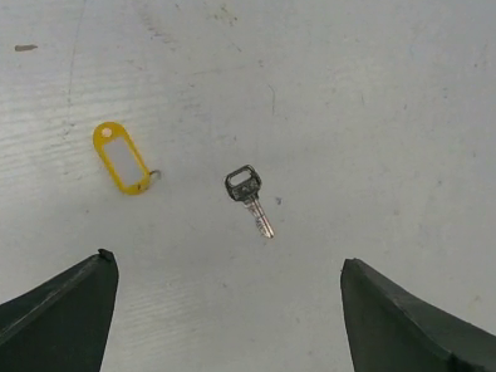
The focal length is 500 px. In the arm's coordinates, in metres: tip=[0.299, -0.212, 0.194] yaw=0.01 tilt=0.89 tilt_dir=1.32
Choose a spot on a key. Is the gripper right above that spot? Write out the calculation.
Key: pixel (242, 192)
Where the gripper would land: (155, 226)
Gap right in the image ≈ 0.058 m
Gap up in the image ≈ 0.022 m
Image right, in the arm's axes = (cos(yaw), sin(yaw)) = (cos(0.01), sin(0.01)) = (1.000, 0.010)
Image up, in the arm's axes = (-sin(yaw), cos(yaw)) = (-0.010, 1.000)
Move = gap right × image right + gap up × image up = 0.058 × (1.000, 0.010) + 0.022 × (-0.010, 1.000) = (0.058, 0.023) m
Goal = tip + move = (0.299, -0.212) + (0.058, 0.023) = (0.357, -0.189) m
Length of the move = √(0.058² + 0.023²) = 0.062 m
Lined up (within 0.02 m)? 0.062 ≥ 0.02, so no
